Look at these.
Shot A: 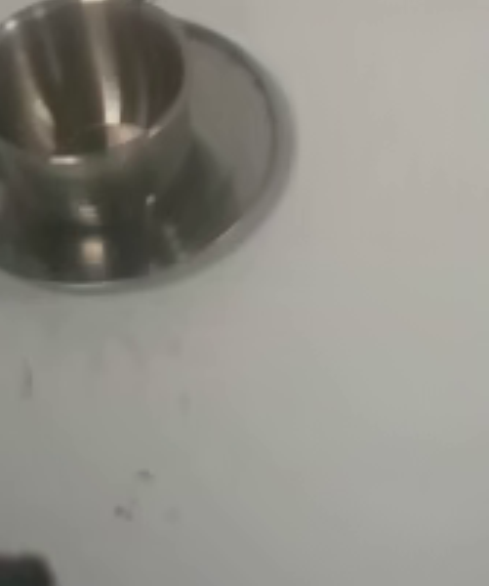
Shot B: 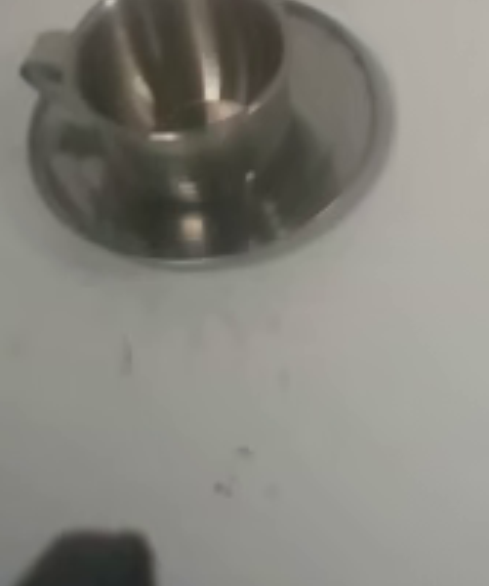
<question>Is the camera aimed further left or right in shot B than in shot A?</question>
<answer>Left.</answer>
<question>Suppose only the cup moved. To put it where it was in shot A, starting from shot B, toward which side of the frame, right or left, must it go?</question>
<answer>Left.</answer>
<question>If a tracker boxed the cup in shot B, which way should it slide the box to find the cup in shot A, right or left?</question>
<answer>Left.</answer>
